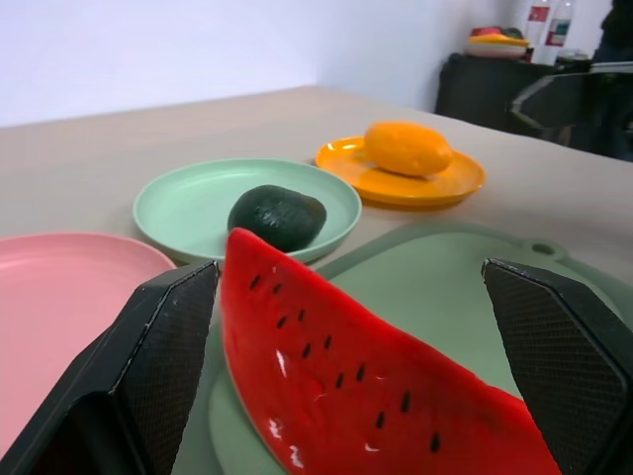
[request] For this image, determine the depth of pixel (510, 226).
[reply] 364 mm
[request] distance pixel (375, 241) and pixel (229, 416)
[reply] 189 mm
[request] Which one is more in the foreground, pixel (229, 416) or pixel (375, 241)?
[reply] pixel (229, 416)
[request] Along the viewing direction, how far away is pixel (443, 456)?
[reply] 108 mm
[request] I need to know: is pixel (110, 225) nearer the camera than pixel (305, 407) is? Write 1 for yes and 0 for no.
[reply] 0
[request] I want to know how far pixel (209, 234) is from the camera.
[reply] 318 mm
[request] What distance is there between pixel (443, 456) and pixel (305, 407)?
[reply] 56 mm
